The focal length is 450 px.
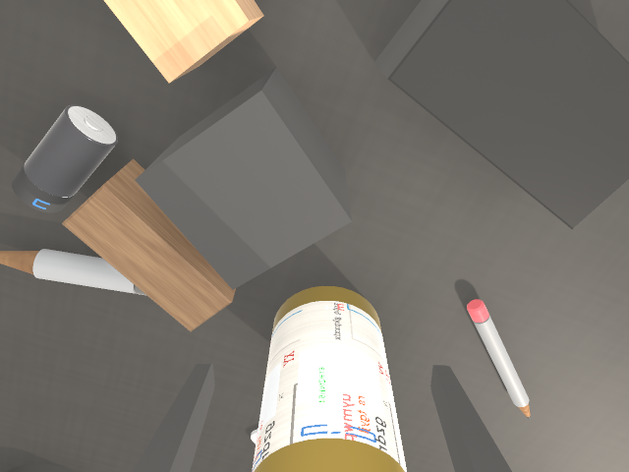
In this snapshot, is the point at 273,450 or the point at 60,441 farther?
the point at 60,441

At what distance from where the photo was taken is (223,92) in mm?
219

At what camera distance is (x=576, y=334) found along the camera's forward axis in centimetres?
28.5

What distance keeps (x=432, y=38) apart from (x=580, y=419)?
293 mm

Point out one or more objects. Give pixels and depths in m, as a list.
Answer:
- block (251,182): 0.176 m
- pen (498,355): 0.281 m
- bottle (327,389): 0.199 m
- box (522,93): 0.170 m
- battery (64,159): 0.209 m
- marker (69,268): 0.249 m

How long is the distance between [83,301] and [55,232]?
0.156 ft

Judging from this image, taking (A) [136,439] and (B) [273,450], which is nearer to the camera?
(B) [273,450]

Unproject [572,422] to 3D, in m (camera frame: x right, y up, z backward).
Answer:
(0.183, -0.132, -0.322)

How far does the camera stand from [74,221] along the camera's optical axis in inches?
8.23

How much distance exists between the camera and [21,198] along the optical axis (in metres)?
0.219

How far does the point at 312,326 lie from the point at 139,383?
14.8 centimetres

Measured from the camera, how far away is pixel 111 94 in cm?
22.1

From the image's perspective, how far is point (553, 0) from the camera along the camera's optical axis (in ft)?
0.511

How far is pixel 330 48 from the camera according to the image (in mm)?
210

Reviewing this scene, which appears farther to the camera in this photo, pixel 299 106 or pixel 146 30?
pixel 299 106

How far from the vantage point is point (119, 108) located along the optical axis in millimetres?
224

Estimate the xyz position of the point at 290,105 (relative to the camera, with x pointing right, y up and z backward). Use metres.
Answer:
(-0.010, 0.055, -0.193)

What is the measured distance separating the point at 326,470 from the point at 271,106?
0.133 meters
